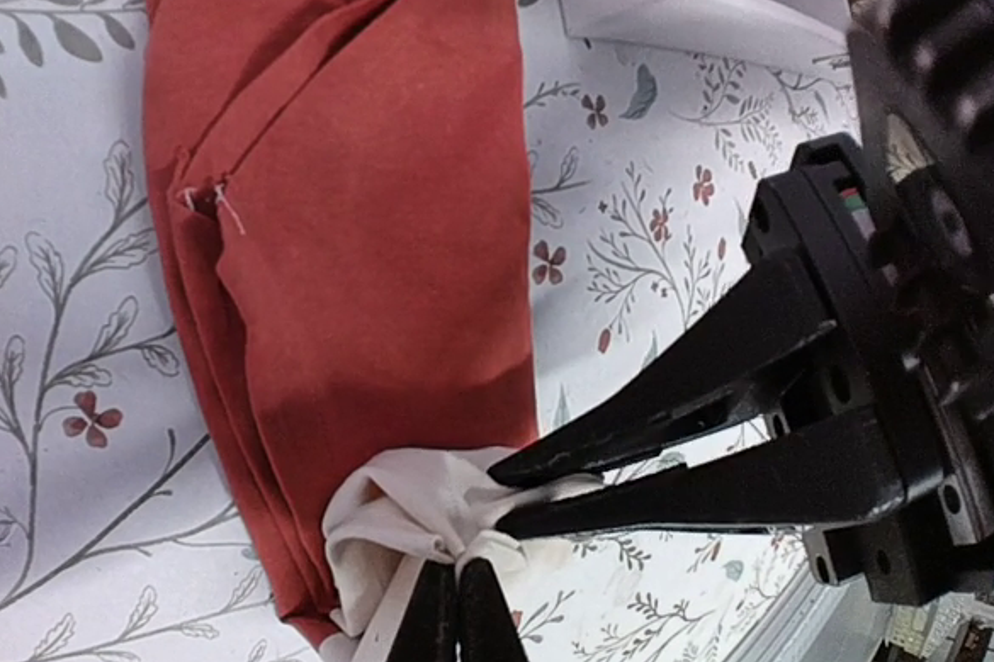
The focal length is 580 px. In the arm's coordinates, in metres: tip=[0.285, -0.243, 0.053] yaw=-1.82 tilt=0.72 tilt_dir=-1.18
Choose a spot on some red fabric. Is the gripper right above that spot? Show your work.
Red fabric: pixel (335, 75)
Going straight down, the gripper lands at: (400, 539)
Offset right in the image ~ -0.008 m
Offset up in the image ~ 0.095 m
Image right, in the arm's axes = (cos(yaw), sin(yaw)) = (cos(-1.82), sin(-1.82)) = (-0.247, -0.969)
Image up, in the arm's axes = (-sin(yaw), cos(yaw)) = (0.969, -0.247)
Move = offset right * image right + offset up * image up = -0.008 * (-0.247, -0.969) + 0.095 * (0.969, -0.247) = (0.094, -0.016) m
Goal = tip + move = (0.285, -0.243) + (0.094, -0.016) = (0.379, -0.259) m
Distance to move = sqrt(0.094**2 + (-0.016)**2) = 0.095 m
Lined up (within 0.02 m)? 0.095 >= 0.02, so no
